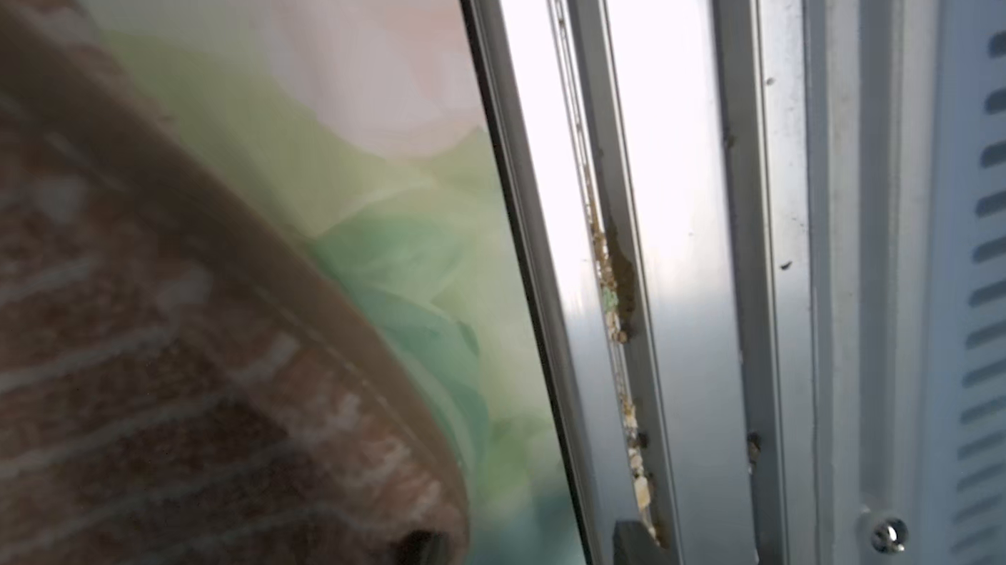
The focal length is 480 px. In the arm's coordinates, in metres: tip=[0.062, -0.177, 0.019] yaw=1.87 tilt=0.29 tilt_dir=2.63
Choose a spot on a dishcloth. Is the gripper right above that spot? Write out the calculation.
Dishcloth: pixel (83, 357)
Going straight down, the gripper lands at: (526, 481)
Error right in the image ~ -0.071 m
Error up in the image ~ 0.039 m
Image right, in the arm's axes = (cos(yaw), sin(yaw)) = (cos(1.87), sin(1.87)) = (-0.295, 0.956)
Image up, in the arm's axes = (-sin(yaw), cos(yaw)) = (-0.956, -0.295)
Move = error right * image right + error up * image up = -0.071 * (-0.295, 0.956) + 0.039 * (-0.956, -0.295) = (-0.016, -0.079) m
Target = tip + move = (0.062, -0.177) + (-0.016, -0.079) = (0.046, -0.256) m
Length of the move = sqrt((-0.016)**2 + (-0.079)**2) = 0.081 m
Lined up (within 0.02 m)? 0.081 >= 0.02, so no
